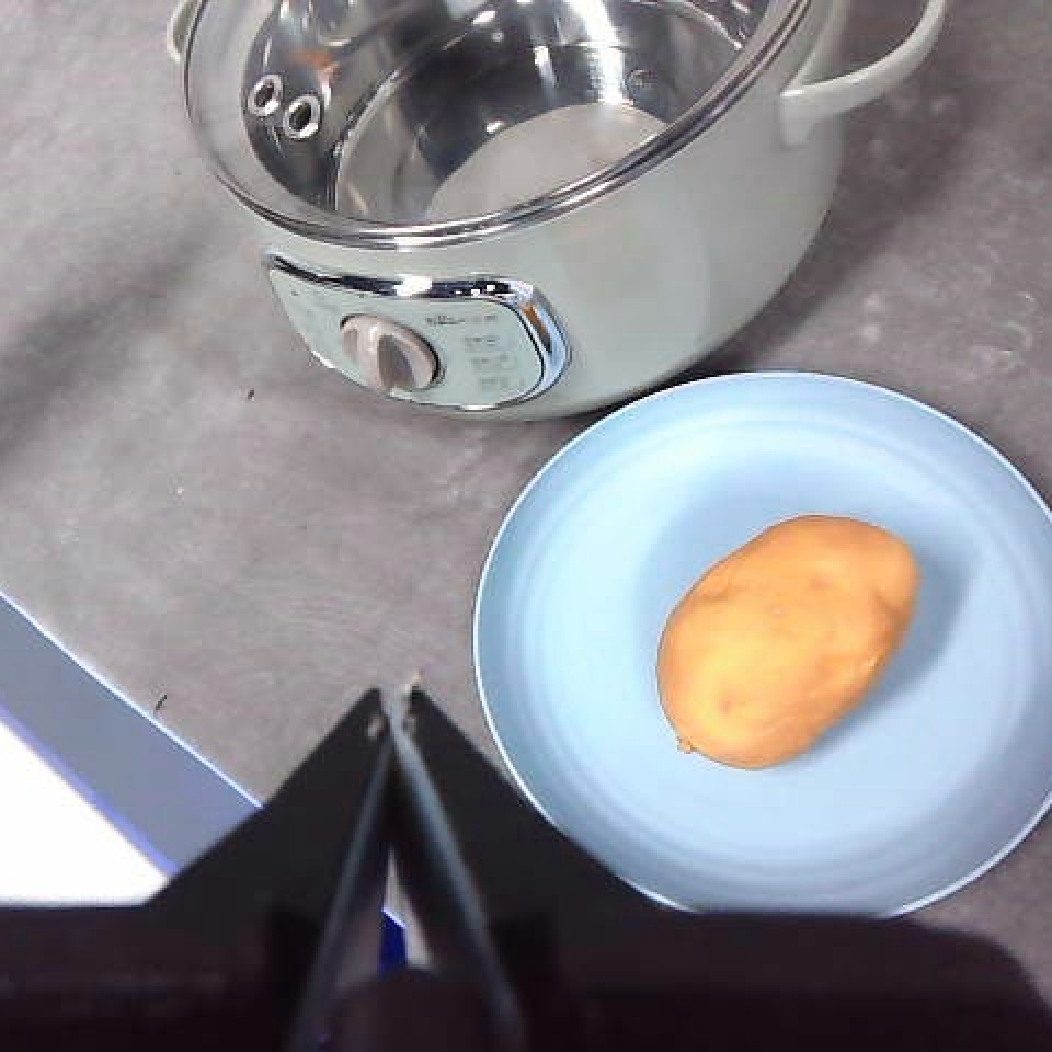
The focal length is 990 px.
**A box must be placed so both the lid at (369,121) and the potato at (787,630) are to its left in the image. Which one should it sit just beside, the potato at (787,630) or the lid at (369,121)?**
the potato

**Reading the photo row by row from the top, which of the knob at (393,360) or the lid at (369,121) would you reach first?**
the lid

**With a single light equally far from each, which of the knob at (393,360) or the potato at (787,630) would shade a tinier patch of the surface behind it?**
the knob

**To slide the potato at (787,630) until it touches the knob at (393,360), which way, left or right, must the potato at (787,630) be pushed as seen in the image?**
left

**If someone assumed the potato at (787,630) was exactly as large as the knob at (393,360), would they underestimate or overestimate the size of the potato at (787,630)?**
underestimate

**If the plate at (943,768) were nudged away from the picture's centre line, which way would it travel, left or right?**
right

